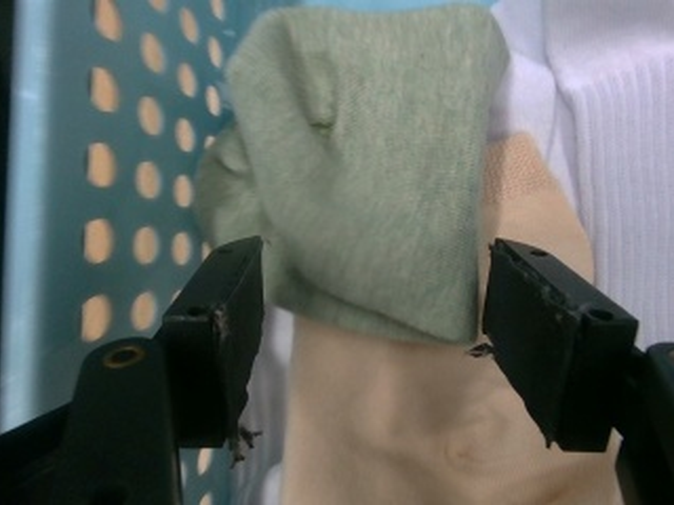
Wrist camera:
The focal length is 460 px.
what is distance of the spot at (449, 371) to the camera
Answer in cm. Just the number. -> 12.3
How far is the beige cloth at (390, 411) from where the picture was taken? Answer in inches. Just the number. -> 4.9
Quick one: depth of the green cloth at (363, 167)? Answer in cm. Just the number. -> 11.3
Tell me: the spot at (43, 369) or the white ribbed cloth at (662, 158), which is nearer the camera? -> spot at (43, 369)
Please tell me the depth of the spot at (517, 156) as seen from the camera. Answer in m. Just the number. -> 0.128
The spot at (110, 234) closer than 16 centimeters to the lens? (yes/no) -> yes
